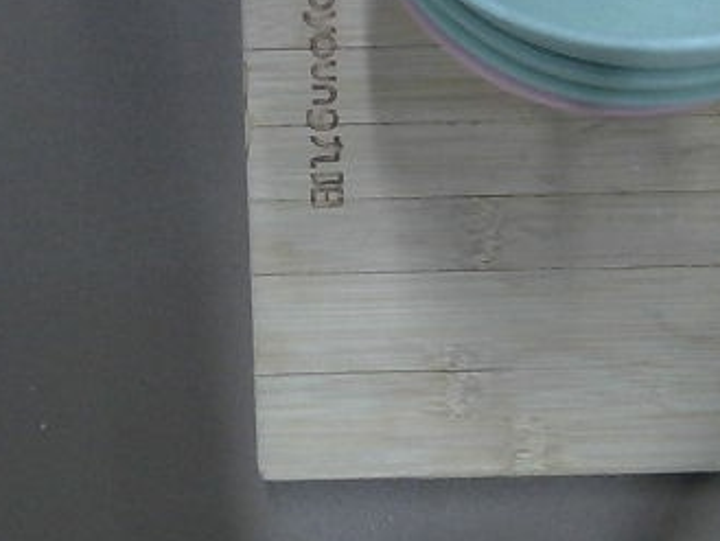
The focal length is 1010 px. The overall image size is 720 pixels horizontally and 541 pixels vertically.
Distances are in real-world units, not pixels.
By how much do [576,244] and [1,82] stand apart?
187mm

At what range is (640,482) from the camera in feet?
1.057

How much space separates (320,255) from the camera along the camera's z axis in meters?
0.312

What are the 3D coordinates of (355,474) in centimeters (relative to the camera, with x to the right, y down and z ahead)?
(-0.1, 6.4, 31.7)

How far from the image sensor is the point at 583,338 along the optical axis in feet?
1.026

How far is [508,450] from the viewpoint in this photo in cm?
31.5

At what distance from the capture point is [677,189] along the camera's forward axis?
0.310 metres

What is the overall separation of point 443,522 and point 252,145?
0.134 meters

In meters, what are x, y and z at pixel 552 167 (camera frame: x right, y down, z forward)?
(0.059, -0.031, 0.310)

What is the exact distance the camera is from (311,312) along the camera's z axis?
31.4 cm

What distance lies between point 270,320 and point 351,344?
0.086ft

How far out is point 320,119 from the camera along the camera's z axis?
309mm

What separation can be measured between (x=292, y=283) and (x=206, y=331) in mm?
33

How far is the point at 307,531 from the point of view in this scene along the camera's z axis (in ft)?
1.070

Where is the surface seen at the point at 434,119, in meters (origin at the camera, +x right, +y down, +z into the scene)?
(0.023, -0.046, 0.309)

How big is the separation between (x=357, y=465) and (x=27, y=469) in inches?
4.25

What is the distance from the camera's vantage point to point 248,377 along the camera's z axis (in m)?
0.324

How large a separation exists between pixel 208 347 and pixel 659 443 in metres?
0.145
